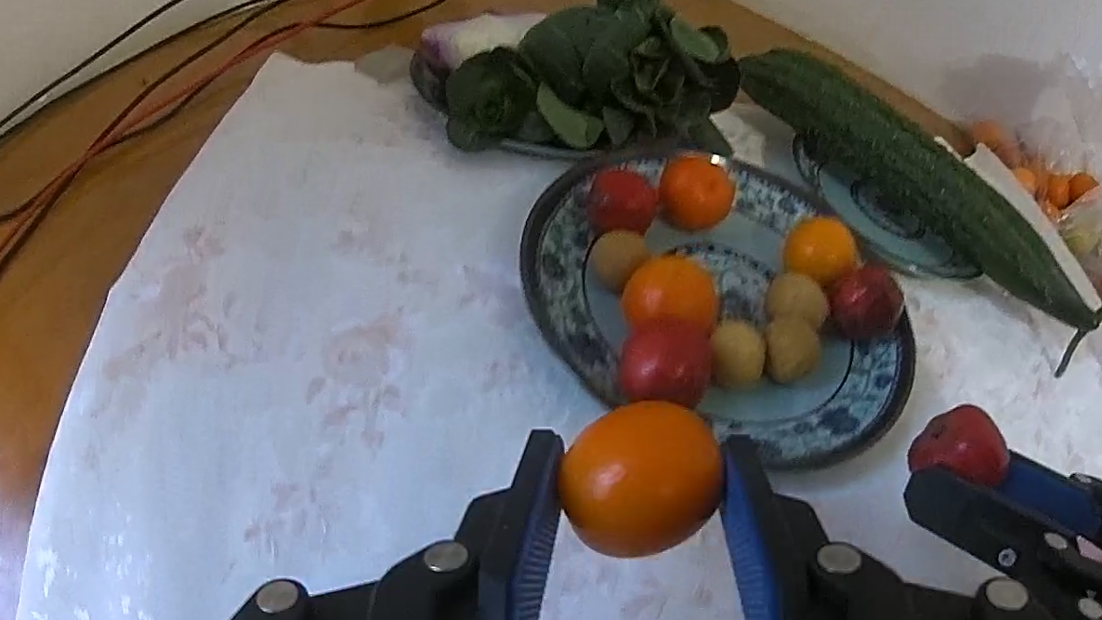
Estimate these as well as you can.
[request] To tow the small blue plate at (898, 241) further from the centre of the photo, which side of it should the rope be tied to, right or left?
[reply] Right.
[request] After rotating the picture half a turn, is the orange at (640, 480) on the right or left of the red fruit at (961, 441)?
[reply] Right.
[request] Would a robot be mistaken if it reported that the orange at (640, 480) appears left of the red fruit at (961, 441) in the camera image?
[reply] No.
